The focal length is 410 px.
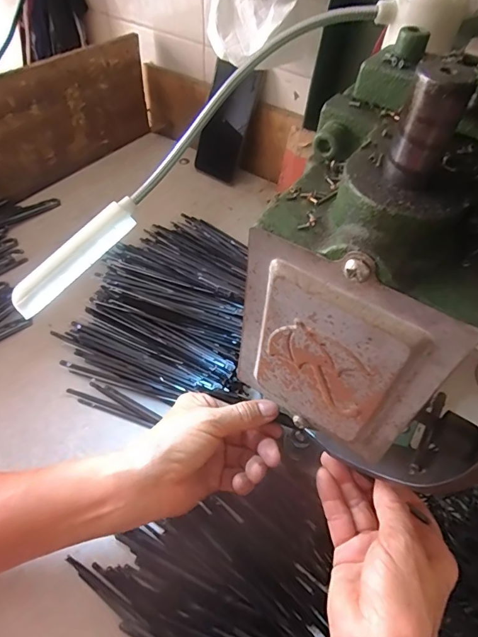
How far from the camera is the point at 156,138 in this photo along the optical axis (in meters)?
0.697

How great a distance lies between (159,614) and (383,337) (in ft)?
0.865

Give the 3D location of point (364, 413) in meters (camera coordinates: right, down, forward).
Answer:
(0.057, 0.043, 0.190)

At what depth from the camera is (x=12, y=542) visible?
256mm

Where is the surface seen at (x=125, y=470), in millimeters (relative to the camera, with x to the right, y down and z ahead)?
(-71, 95, 263)

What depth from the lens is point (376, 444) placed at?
20.8 cm

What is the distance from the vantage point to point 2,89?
0.481 metres

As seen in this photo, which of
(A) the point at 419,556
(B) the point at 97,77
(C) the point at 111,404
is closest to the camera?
(A) the point at 419,556

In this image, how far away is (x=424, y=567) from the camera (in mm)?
241

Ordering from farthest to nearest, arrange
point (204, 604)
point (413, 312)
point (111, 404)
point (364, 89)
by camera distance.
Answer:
point (111, 404), point (204, 604), point (364, 89), point (413, 312)

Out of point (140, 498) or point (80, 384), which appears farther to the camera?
point (80, 384)

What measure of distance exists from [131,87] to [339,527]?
25.62 inches

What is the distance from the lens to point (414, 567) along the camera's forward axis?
237mm

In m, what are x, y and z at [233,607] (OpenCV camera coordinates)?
(-0.003, 0.199, 0.294)

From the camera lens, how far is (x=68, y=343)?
424 mm

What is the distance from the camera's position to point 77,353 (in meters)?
0.420

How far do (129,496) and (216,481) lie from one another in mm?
74

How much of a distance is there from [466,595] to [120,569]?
248 mm

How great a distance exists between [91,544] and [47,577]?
0.034 m

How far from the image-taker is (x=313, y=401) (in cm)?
20.8

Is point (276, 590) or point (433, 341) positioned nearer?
point (433, 341)

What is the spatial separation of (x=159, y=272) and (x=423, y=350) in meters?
0.354

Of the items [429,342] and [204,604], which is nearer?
[429,342]
